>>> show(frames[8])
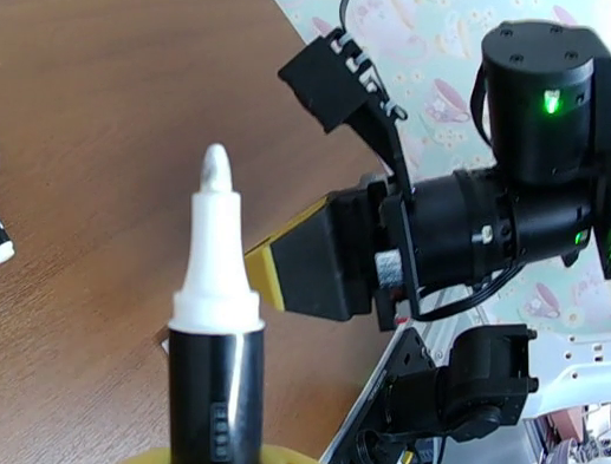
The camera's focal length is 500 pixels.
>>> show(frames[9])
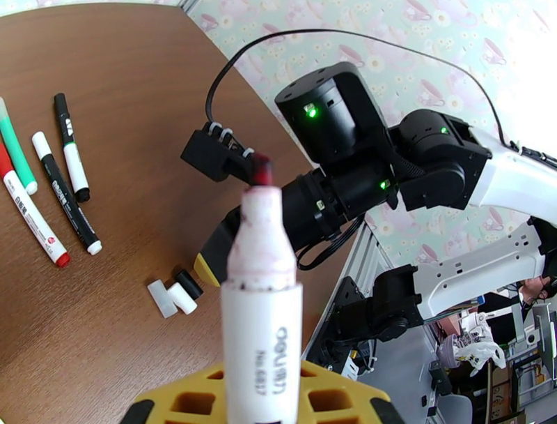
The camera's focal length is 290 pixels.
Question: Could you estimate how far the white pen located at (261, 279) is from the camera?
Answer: The white pen located at (261, 279) has a depth from the camera of 46 mm.

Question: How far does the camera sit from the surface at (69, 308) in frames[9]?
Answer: The distance between the lens and the surface at (69, 308) in frames[9] is 201 mm.

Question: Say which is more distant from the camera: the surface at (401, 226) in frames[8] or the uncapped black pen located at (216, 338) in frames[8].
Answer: Of the surface at (401, 226) in frames[8] and the uncapped black pen located at (216, 338) in frames[8], the camera is farther from the surface at (401, 226) in frames[8].

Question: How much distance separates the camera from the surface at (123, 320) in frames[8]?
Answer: The surface at (123, 320) in frames[8] appears at a camera distance of 287 mm.

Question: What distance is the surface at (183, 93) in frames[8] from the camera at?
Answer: The surface at (183, 93) in frames[8] has a depth from the camera of 400 mm.

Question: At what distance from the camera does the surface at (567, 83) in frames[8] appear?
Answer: The z-distance from the camera to the surface at (567, 83) in frames[8] is 178 mm.

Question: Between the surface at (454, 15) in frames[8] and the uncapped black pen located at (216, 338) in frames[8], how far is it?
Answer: The distance from the uncapped black pen located at (216, 338) in frames[8] to the surface at (454, 15) in frames[8] is 632 mm.

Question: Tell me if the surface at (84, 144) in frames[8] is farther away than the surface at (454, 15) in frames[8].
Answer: No

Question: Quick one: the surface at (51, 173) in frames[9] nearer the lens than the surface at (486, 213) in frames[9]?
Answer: Yes

